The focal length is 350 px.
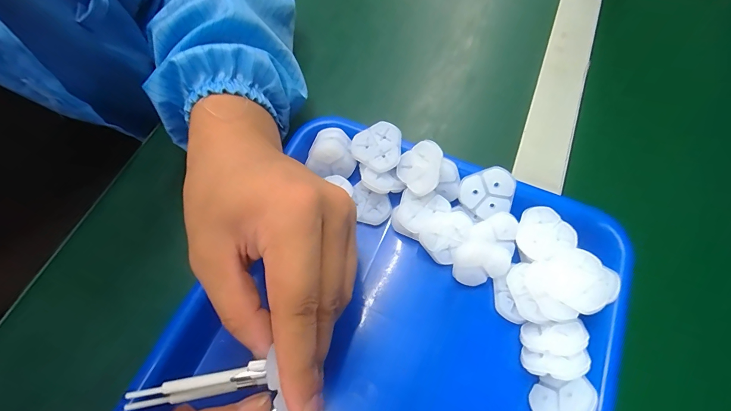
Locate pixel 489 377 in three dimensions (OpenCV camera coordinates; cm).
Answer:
(8.4, 11.7, 23.9)

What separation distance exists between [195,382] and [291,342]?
0.055 metres

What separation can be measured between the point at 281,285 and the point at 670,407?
0.699m

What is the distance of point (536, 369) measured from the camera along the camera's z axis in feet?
0.688

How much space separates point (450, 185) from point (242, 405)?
186 mm

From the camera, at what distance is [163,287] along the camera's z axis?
11.16 inches

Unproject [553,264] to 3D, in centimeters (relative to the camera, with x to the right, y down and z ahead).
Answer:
(11.8, 3.7, 22.2)

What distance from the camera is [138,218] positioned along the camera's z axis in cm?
28.9

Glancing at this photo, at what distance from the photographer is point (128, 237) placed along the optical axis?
28.3cm

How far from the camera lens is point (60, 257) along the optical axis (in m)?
0.260

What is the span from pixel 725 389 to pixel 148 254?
2.469 ft

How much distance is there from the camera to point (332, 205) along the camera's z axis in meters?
0.170

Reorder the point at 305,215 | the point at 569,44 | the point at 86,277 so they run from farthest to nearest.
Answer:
the point at 569,44 → the point at 86,277 → the point at 305,215

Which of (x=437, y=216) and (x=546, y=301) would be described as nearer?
(x=546, y=301)

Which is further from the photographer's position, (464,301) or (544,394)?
(464,301)

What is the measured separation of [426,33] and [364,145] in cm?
21.0

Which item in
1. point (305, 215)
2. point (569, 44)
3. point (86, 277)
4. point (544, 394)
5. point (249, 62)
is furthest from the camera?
point (569, 44)

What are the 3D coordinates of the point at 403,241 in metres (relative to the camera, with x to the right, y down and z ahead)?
(0.028, 0.026, 0.260)

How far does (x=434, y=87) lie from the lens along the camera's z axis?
32.7 cm

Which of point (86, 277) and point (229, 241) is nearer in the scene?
point (229, 241)

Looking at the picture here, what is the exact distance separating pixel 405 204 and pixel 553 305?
11.2 centimetres

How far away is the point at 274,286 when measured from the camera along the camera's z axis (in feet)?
0.493

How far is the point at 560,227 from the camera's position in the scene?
0.234 metres
